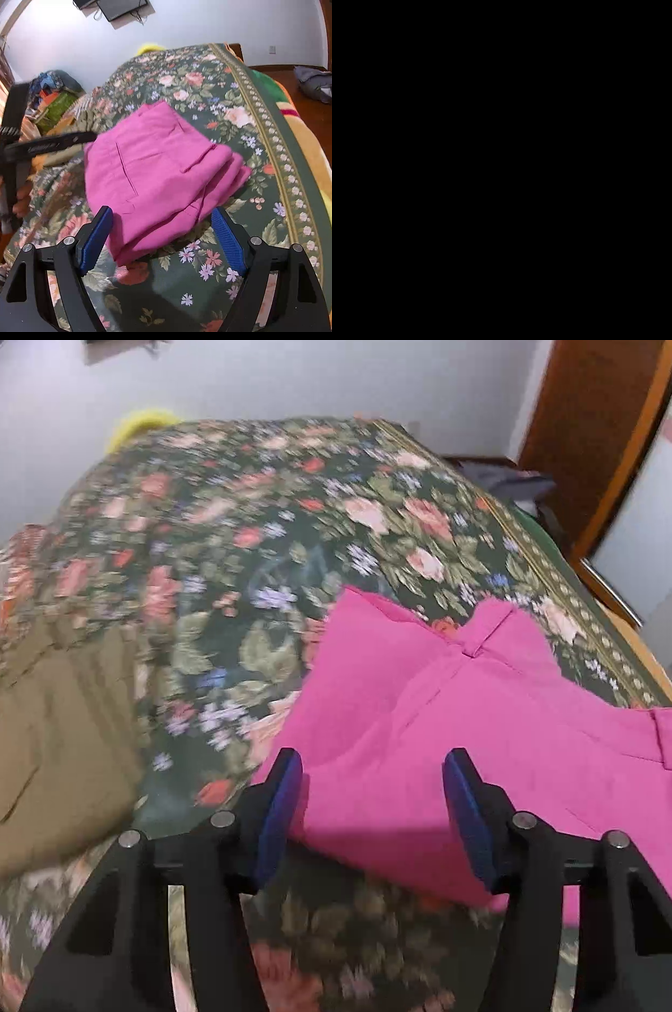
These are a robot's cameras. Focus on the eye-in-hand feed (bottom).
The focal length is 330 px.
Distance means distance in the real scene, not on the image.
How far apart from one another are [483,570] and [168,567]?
11.00 inches

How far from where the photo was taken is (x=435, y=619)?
9.38 inches

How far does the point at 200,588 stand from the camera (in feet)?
0.76

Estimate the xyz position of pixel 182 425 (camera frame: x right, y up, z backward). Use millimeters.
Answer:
(-308, 464, -443)

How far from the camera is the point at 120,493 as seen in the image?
0.36m

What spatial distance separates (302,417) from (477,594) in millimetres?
467

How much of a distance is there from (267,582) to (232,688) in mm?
81

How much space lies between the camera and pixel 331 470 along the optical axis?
326 millimetres

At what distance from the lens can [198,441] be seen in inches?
16.44

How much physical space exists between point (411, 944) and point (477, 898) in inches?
1.33

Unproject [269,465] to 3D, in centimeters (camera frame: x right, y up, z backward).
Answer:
(-9.2, 27.0, -36.3)

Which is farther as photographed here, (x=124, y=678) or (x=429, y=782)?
(x=124, y=678)

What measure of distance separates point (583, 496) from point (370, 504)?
1.93 metres

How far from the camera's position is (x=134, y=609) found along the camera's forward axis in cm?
25.6

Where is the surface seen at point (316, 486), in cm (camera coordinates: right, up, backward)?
(-2.2, 18.1, -28.0)

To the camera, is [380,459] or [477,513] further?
[380,459]

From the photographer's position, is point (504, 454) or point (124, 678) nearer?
point (124, 678)

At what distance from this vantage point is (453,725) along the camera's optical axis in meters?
0.15

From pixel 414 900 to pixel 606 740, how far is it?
0.455 ft

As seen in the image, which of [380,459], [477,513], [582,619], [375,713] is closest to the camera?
[375,713]

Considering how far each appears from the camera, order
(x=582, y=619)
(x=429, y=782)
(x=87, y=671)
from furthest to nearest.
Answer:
(x=582, y=619)
(x=87, y=671)
(x=429, y=782)

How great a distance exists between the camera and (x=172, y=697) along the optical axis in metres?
0.21

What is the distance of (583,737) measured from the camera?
142 millimetres
